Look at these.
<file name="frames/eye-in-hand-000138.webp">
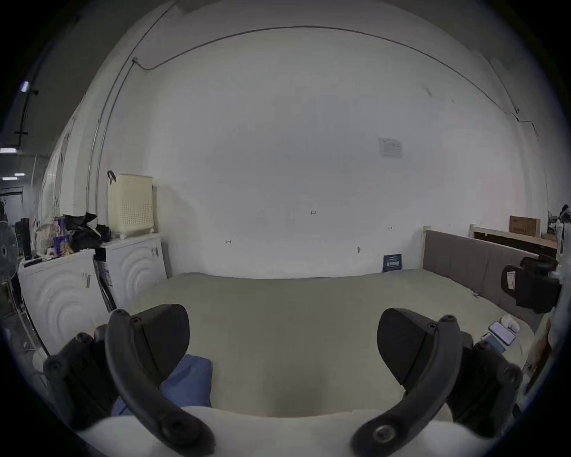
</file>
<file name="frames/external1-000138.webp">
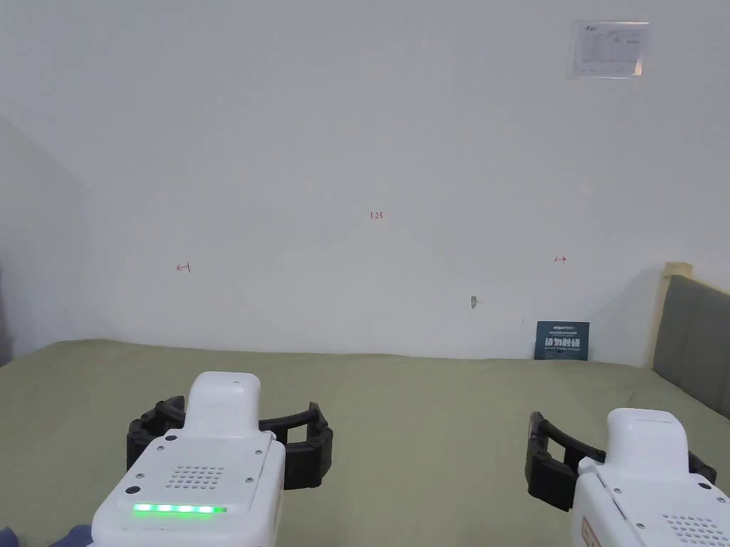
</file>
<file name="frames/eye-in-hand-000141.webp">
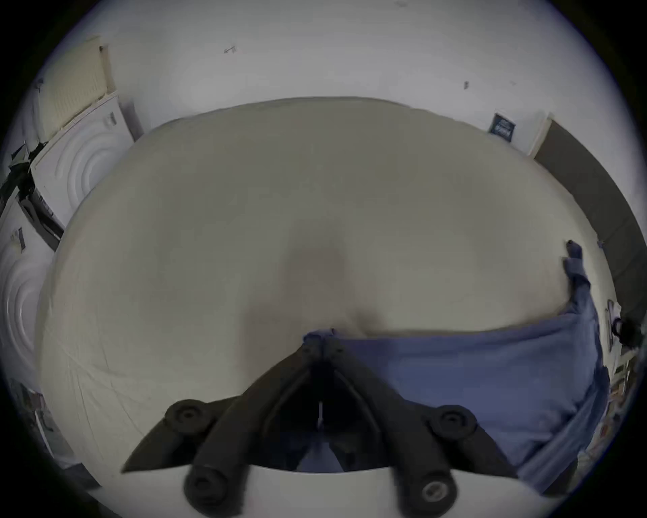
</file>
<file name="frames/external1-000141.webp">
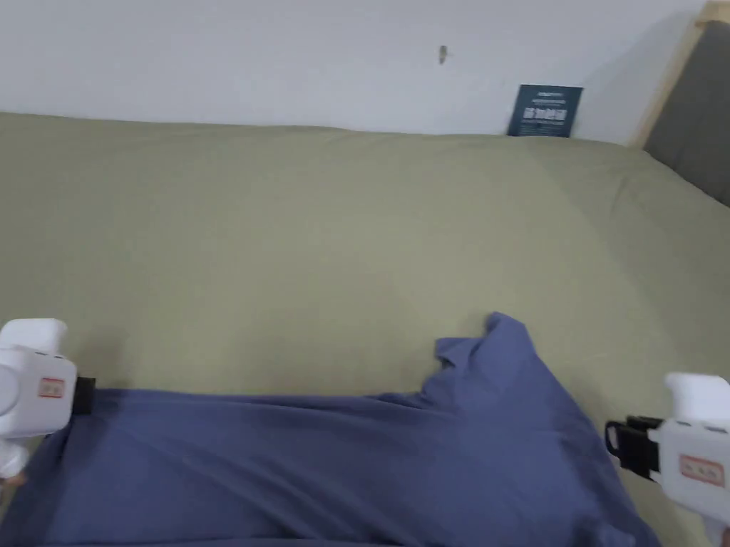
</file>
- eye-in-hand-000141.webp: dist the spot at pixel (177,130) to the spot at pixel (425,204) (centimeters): 79
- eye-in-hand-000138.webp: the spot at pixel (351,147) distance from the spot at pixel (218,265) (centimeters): 135
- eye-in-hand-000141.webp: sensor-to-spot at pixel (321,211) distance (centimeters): 19
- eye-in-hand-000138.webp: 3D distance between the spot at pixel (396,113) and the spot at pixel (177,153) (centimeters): 193
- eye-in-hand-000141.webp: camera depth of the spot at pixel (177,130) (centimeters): 44
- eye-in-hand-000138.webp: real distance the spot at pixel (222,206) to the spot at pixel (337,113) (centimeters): 113
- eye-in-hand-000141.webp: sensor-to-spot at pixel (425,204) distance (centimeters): 20
